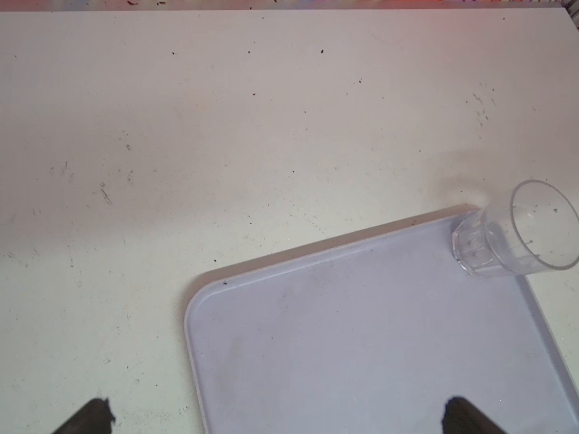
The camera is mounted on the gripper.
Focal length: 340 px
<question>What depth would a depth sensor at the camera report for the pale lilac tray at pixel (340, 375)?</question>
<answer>319 mm.</answer>
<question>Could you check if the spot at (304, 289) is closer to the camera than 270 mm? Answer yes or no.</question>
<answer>No.</answer>
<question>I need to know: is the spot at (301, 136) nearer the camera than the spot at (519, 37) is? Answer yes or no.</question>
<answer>Yes.</answer>
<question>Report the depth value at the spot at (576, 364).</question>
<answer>402 mm.</answer>
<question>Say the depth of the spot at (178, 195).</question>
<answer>333 mm.</answer>
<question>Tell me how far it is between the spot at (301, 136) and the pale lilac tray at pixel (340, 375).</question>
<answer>240 mm.</answer>
